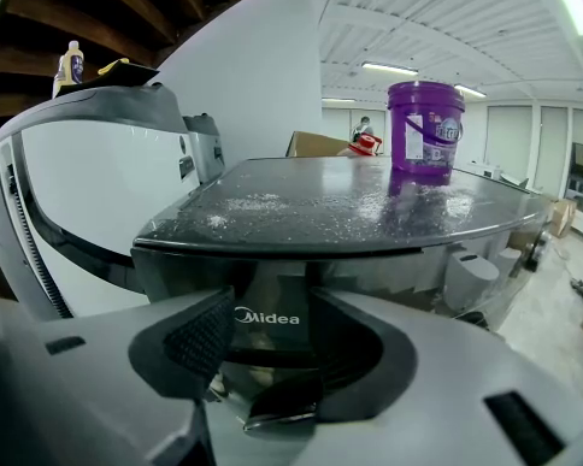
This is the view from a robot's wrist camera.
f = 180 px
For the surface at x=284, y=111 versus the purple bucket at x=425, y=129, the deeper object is the surface at x=284, y=111.
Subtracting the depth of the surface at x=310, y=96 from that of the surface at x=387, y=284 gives -116.2 centimeters.
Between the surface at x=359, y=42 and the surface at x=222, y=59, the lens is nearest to the surface at x=222, y=59.
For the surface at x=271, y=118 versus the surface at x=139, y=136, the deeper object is the surface at x=271, y=118.
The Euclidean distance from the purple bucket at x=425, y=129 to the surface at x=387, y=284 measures 32.8 centimeters.
